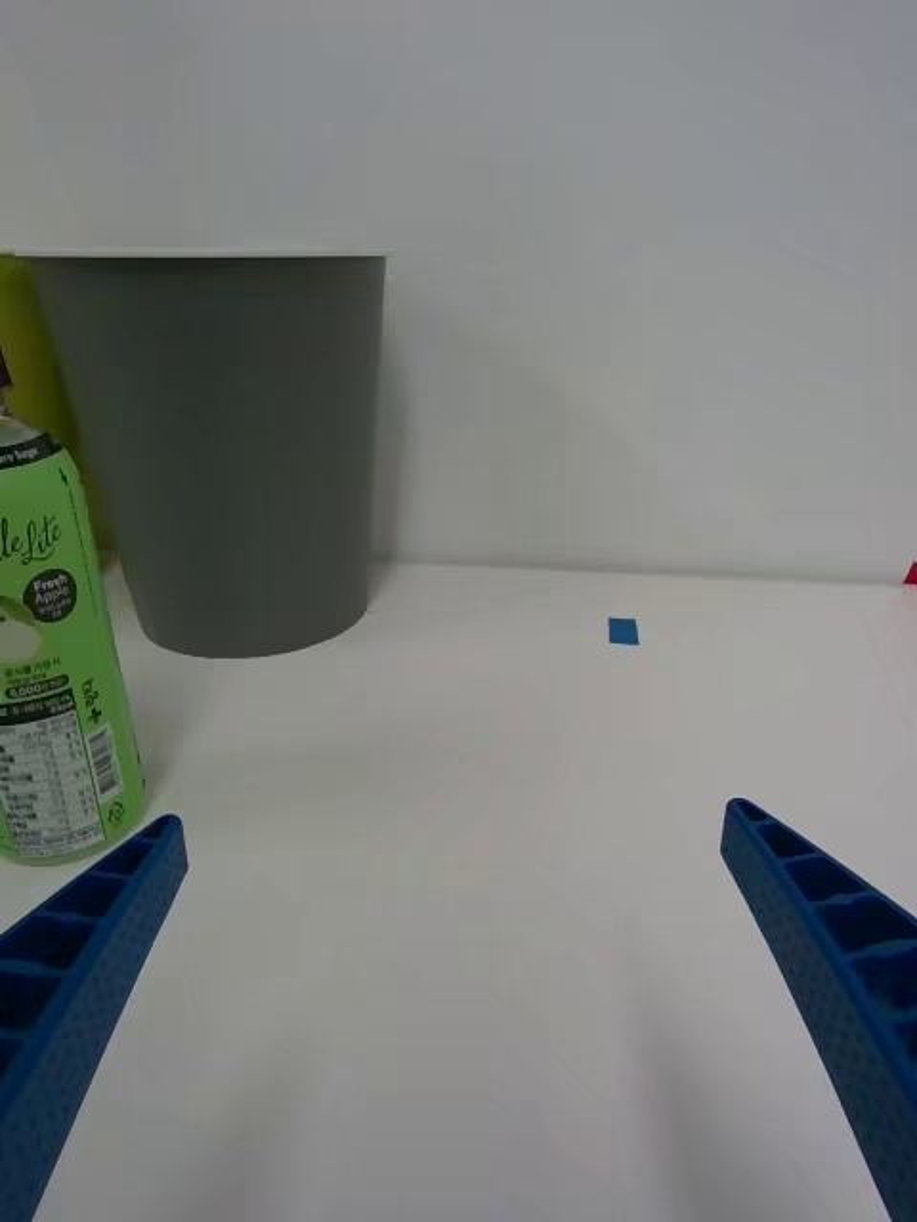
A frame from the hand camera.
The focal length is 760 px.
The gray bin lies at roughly 400 mm from the camera.
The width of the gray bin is 165 mm.
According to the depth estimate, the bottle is 272 mm from the camera.
